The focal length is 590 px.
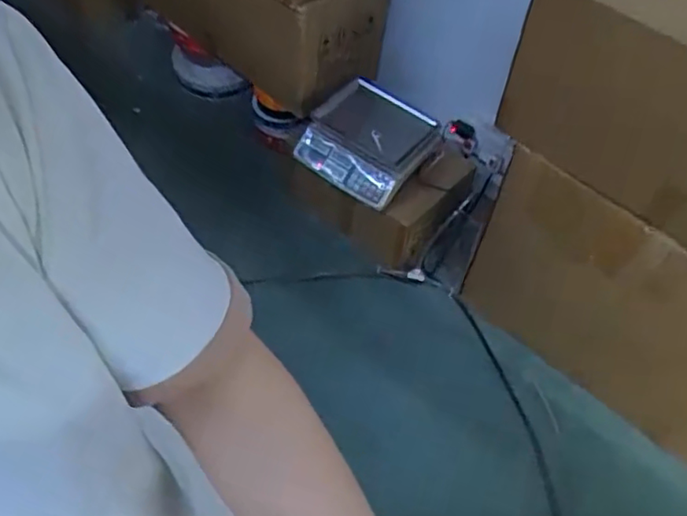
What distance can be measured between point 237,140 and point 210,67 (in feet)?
0.73

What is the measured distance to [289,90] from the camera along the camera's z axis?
1.54 metres

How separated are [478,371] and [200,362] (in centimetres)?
122.6

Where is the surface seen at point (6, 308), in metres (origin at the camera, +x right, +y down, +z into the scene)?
(-0.110, 0.017, 0.192)

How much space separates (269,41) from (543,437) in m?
1.15

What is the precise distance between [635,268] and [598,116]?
0.947ft

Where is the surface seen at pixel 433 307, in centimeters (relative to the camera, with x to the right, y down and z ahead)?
(23.0, 12.8, 150.3)

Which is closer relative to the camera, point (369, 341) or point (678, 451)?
point (678, 451)

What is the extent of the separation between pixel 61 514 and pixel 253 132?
1.61 m

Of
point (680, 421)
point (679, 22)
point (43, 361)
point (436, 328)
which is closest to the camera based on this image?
point (43, 361)

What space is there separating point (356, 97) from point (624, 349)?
85.3cm

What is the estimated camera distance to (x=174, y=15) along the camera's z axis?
1671 millimetres

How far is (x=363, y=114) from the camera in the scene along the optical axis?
1.50 metres

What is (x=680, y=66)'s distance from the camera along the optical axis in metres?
0.83

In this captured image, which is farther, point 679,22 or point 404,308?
point 404,308

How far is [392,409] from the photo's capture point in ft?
5.04

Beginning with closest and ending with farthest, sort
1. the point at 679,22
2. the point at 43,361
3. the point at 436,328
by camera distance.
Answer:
the point at 43,361, the point at 679,22, the point at 436,328

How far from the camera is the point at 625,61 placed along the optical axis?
87.6cm

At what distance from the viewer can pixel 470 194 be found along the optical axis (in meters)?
1.43

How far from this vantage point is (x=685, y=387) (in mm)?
1190

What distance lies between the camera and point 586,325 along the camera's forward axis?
4.162 feet

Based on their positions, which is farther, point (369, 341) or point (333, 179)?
point (369, 341)

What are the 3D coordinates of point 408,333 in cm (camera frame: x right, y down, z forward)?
(17.1, 20.0, 154.2)
